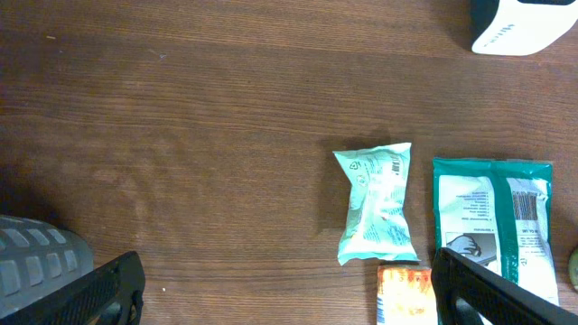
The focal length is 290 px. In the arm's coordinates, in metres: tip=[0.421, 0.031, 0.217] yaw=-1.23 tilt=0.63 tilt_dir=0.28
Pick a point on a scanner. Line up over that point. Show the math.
Scanner: pixel (523, 25)
Going straight down, the gripper lands at: (278, 229)
Error right in the picture ≈ 0.259 m
Error up in the picture ≈ 0.218 m
Picture right, in the arm's axes = (cos(yaw), sin(yaw)) = (cos(-1.23), sin(-1.23)) = (0.334, -0.942)
Picture up, in the arm's axes = (-sin(yaw), cos(yaw)) = (0.942, 0.334)
Move = error right × picture right + error up × picture up = 0.259 × (0.334, -0.942) + 0.218 × (0.942, 0.334) = (0.292, -0.171) m
Target = tip + move = (0.421, 0.031) + (0.292, -0.171) = (0.713, -0.140) m
Distance to move = √(0.292² + (-0.171)²) = 0.338 m
Lined up before moving (within 0.02 m)? 0.338 ≥ 0.02, so no
